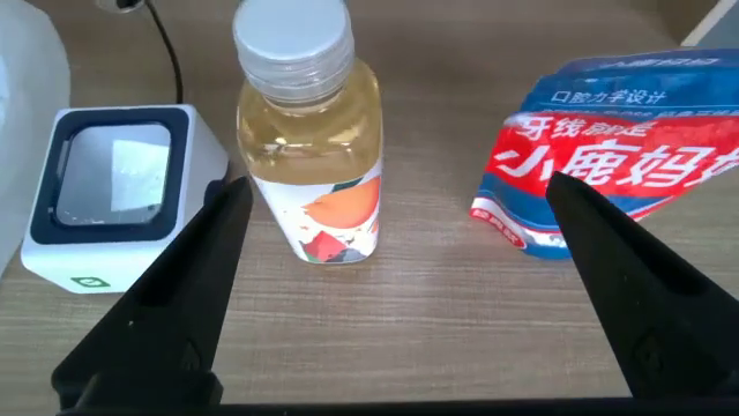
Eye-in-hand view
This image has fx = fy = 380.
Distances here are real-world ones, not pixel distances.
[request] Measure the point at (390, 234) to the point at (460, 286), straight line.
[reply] 0.062 metres
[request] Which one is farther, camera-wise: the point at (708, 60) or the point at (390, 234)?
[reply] the point at (390, 234)
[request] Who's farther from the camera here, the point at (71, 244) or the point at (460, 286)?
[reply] the point at (460, 286)
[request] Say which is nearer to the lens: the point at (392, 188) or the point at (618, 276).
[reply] the point at (618, 276)
